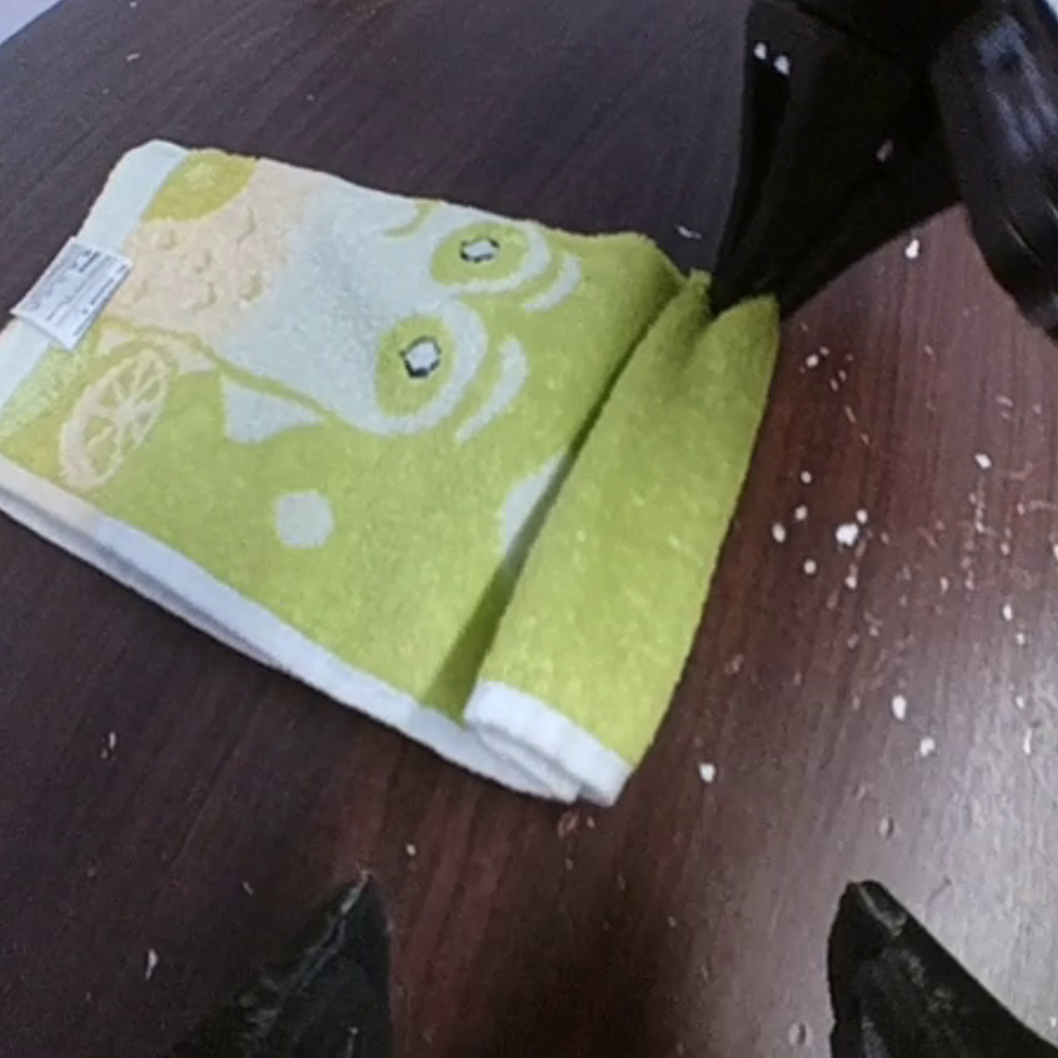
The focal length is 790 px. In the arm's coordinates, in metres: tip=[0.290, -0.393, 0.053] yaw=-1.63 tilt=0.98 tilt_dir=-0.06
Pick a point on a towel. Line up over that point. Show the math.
Towel: at (418, 446)
Where the gripper would land: (612, 935)
Gap right in the picture ≈ -0.042 m
Gap up in the picture ≈ 0.096 m
Picture right, in the arm's axes = (cos(yaw), sin(yaw)) = (cos(-1.63), sin(-1.63)) = (-0.059, -0.998)
Picture up, in the arm's axes = (-sin(yaw), cos(yaw)) = (0.998, -0.059)
Move = gap right * picture right + gap up * picture up = -0.042 * (-0.059, -0.998) + 0.096 * (0.998, -0.059) = (0.098, 0.036) m
Goal = tip + move = (0.290, -0.393) + (0.098, 0.036) = (0.388, -0.357) m
Length of the move = sqrt(0.098^2 + 0.036^2) = 0.104 m
Lined up before moving (within 0.02 m)? 0.104 >= 0.02, so no
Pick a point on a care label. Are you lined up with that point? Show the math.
Care label: at (88, 274)
Where the gripper would land: (612, 935)
Gap right in the picture ≈ -0.149 m
Gap up in the picture ≈ 0.152 m
Picture right, in the arm's axes = (cos(yaw), sin(yaw)) = (cos(-1.63), sin(-1.63)) = (-0.059, -0.998)
Picture up, in the arm's axes = (-sin(yaw), cos(yaw)) = (0.998, -0.059)
Move = gap right * picture right + gap up * picture up = -0.149 * (-0.059, -0.998) + 0.152 * (0.998, -0.059) = (0.160, 0.140) m
Goal = tip + move = (0.290, -0.393) + (0.160, 0.140) = (0.450, -0.253) m
Length of the move = sqrt(0.160^2 + 0.140^2) = 0.213 m
Lined up (within 0.02 m)? 0.213 >= 0.02, so no
